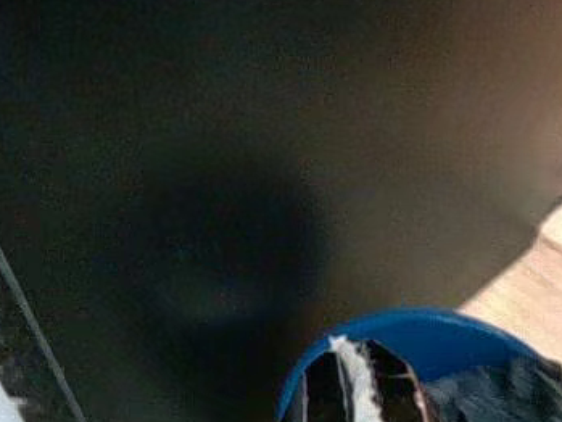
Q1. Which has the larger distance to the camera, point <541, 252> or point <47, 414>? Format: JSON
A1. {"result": "point <541, 252>"}

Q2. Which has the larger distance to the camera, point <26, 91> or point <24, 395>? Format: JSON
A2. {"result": "point <24, 395>"}

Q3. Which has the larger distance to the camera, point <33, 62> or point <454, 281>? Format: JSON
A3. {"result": "point <454, 281>"}

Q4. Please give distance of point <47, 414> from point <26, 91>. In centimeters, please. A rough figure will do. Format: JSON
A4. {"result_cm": 41}

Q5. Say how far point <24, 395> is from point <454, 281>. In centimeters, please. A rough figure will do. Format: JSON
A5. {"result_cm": 58}

